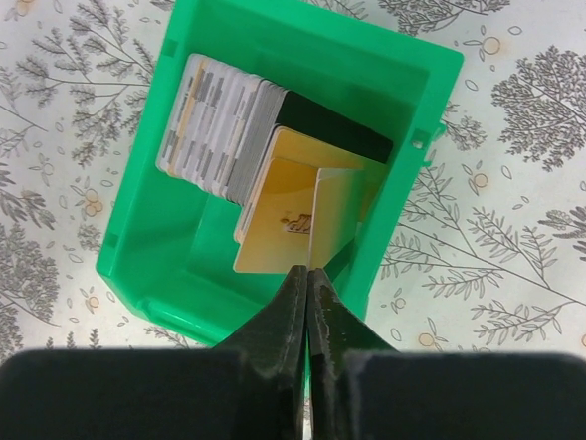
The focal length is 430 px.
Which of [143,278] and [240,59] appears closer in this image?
[240,59]

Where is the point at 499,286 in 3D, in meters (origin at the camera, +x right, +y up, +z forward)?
(0.117, -0.037, 0.237)

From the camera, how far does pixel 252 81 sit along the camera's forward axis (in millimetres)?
181

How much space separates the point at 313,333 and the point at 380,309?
174 mm

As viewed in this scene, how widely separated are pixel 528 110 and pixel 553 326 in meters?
0.120

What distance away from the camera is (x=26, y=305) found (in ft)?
1.016

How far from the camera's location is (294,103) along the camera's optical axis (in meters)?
0.181

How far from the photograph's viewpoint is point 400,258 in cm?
24.8

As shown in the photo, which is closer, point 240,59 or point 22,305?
point 240,59

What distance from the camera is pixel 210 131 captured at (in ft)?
0.617

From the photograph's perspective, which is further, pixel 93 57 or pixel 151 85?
pixel 93 57

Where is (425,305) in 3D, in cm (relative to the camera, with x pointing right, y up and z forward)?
(7.7, -5.0, 24.7)

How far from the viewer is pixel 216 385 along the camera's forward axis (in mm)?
32

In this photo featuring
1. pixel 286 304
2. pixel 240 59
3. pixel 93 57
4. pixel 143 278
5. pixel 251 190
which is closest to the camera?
pixel 286 304

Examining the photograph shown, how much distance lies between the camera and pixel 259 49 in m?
0.212

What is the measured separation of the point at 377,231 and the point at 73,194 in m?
0.217

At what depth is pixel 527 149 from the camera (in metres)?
0.226

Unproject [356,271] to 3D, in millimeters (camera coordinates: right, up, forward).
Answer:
(27, -21, 178)

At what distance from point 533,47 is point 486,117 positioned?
0.141 feet

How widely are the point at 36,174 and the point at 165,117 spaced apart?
159mm

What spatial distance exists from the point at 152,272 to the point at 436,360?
22.5 centimetres

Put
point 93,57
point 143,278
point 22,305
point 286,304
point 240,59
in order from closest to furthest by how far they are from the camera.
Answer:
point 286,304
point 240,59
point 143,278
point 93,57
point 22,305

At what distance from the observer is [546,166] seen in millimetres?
225
